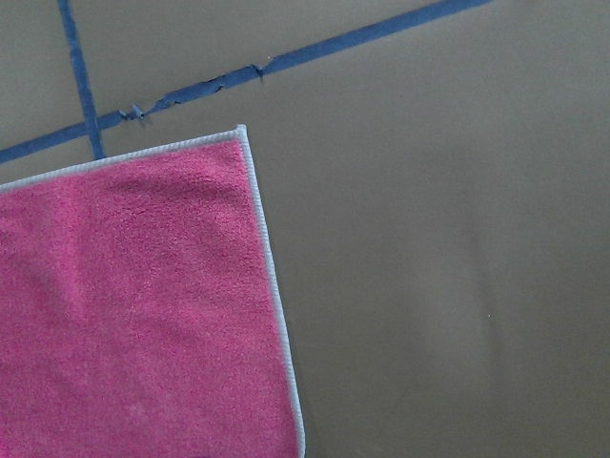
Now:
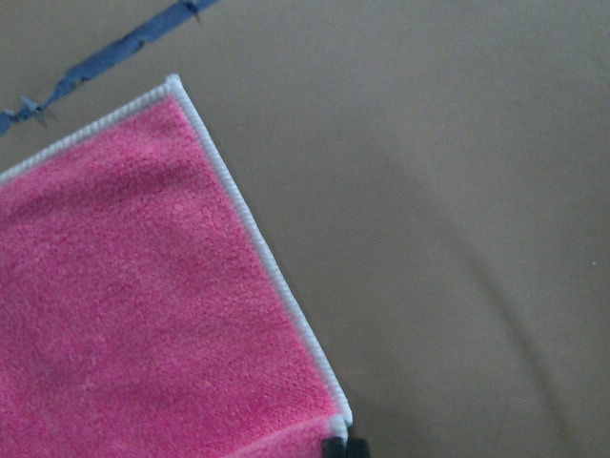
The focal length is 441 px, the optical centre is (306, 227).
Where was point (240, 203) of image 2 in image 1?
[262, 224]
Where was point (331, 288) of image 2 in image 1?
[305, 298]
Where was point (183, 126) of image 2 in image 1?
[239, 161]
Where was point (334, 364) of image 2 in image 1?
[292, 348]
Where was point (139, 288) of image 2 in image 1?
[181, 259]
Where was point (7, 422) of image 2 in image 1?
[74, 318]
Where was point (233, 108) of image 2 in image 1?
[275, 157]
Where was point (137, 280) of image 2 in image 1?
[182, 253]
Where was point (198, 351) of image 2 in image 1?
[208, 312]
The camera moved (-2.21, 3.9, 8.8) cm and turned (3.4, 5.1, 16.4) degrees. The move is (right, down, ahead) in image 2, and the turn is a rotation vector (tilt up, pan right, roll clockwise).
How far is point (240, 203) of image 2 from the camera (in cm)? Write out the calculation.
Same point in image 1: (262, 224)
Lens distortion: small
Without the rotation = (262, 224) rotated by (-3.4, -5.1, -16.4) degrees = (227, 268)
Shift in y = 268 - 203 = 65 px
Pixels from centre = 268 - 227 = 41 px
Depth = (focal length * move down - pixels from centre * move ahead) / shift = (441 * 3.9 - 41 * 8.8) / 65 = (1719.9 - 360.8) / 65 = 1359.1 / 65 = 20.9 cm
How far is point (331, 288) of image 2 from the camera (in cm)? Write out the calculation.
Same point in image 1: (305, 298)
Lens distortion: small
Without the rotation = (305, 298) rotated by (-3.4, -5.1, -16.4) degrees = (290, 328)
Shift in x = 290 - 331 = -41 px
Pixels from centre = 290 - 306 = -16 px
Depth = (focal length * move right - pixels from centre * move ahead) / shift = (441 * (-2.21) - (-16) * 8.8) / (-41) = (-974.61 - (-140.8)) / (-41) = -833.81 / (-41) = 20.3 cm
